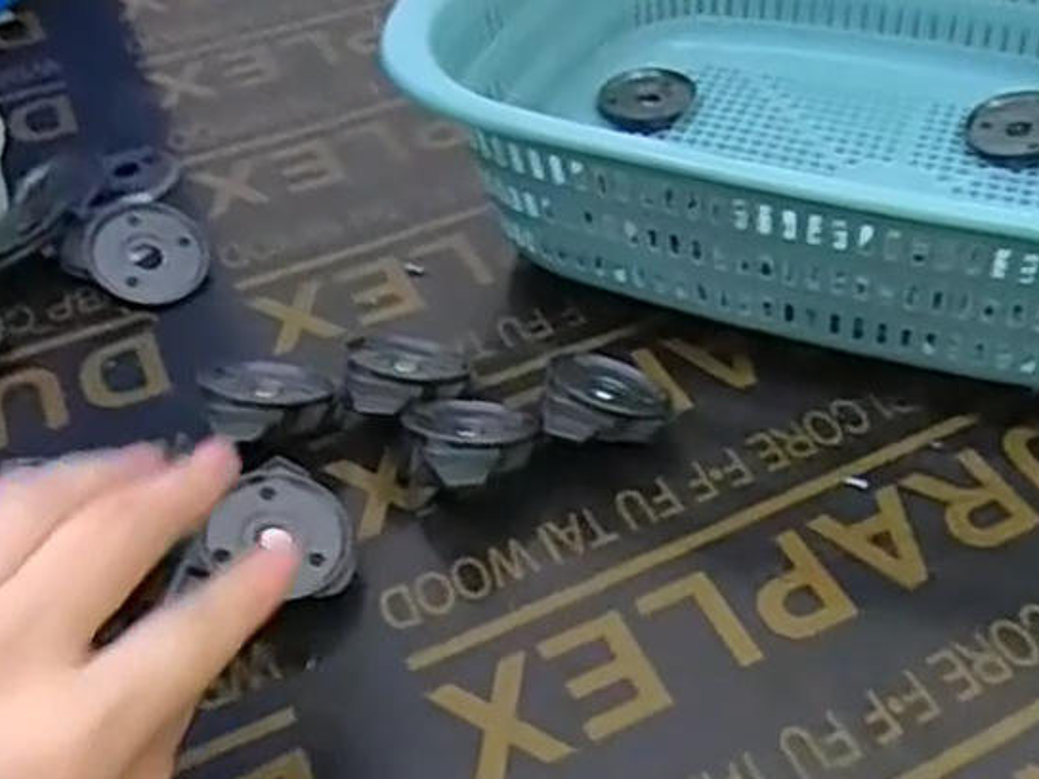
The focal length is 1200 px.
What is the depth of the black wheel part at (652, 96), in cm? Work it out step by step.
Edge pixels: (596, 98), (695, 97)
Physical size ≈ 4.4 cm
Apparent size = sqrt((695 - 596)^2 + (98 - 97)^2) = 99 px
Distance from the camera = focal length * physical size / apparent size = 1200 * 4.4 / 99 = 53.3 cm
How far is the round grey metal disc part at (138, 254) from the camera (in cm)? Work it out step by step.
Edge pixels: (82, 254), (211, 254)
Physical size ≈ 4.9 cm
Apparent size = 211 - 82 = 129 px
Distance from the camera = focal length * physical size / apparent size = 1200 * 4.9 / 129 = 45.6 cm
